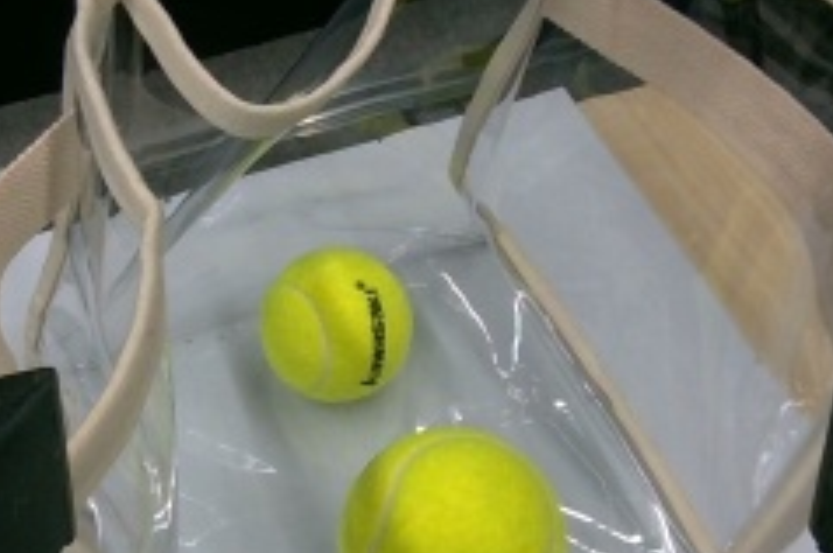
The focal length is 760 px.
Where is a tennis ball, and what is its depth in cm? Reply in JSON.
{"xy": [334, 306], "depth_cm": 31.0}
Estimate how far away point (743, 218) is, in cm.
42.1
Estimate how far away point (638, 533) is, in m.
0.33
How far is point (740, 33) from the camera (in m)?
0.24
